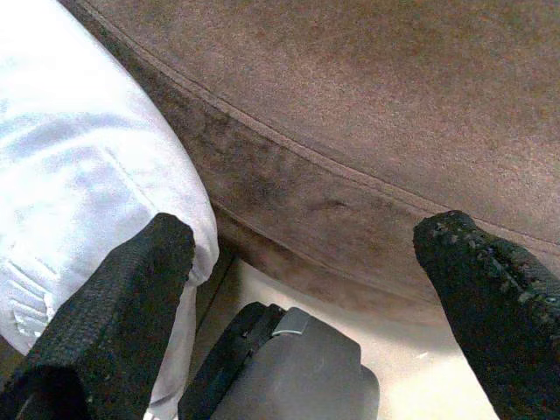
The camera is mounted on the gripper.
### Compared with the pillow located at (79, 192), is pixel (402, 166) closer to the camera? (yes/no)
no

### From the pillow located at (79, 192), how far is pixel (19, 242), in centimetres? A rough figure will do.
around 3 centimetres

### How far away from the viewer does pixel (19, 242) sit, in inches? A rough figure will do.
around 6 inches

